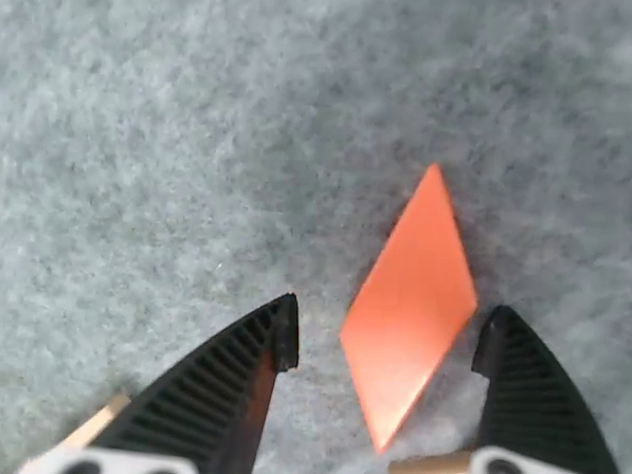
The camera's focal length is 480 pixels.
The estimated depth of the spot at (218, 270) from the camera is 14 centimeters.
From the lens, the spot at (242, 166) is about 13 centimeters away.
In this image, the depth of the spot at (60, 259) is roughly 15 centimeters.
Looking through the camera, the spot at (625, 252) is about 11 centimeters away.
